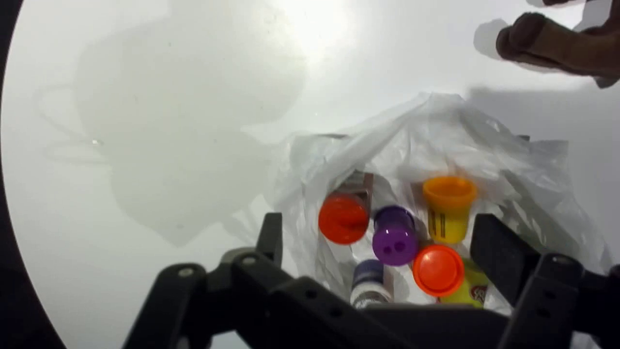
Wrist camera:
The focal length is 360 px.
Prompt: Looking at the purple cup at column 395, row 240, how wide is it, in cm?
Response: 4.1 centimeters

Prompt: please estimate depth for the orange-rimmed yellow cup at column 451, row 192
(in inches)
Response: 14.0 inches

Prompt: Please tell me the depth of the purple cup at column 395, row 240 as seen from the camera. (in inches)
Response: 14.0 inches

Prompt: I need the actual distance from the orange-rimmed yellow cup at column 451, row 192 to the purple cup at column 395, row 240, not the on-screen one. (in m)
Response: 0.075 meters

